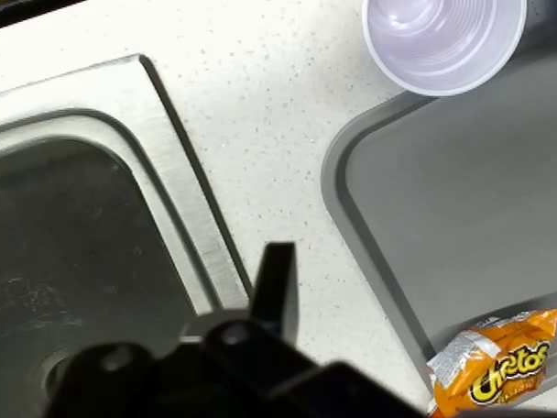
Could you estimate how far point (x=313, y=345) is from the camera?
564 millimeters
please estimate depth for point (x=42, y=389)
732 millimeters
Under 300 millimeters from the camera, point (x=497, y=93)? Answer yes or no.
No
